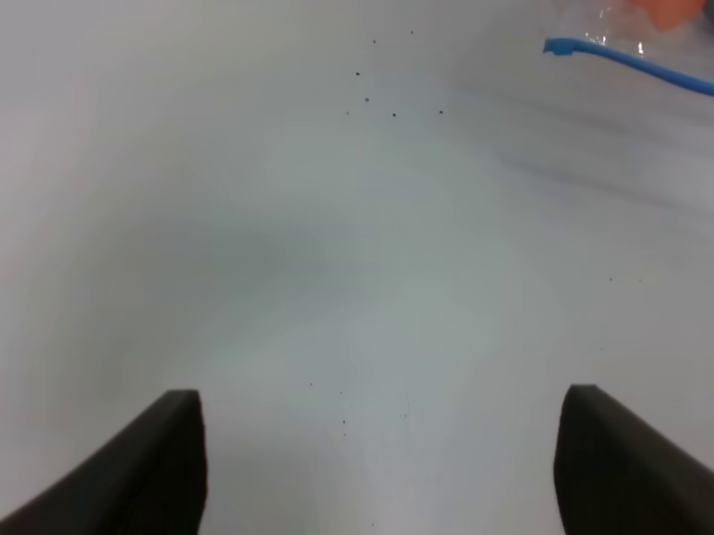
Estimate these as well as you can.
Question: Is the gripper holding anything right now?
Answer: No, the gripper's jaws are open and nothing is between them.

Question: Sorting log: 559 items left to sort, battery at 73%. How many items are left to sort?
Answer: There are 559 items left to sort.

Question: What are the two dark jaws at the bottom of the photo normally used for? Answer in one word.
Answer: Gripping

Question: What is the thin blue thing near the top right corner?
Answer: It is a thin, slightly curved blue strip that looks like a cable tie or a plastic stick.

Question: Quick one: depth of pixel (x=628, y=441)?
Answer: About 9.8 centimeters.

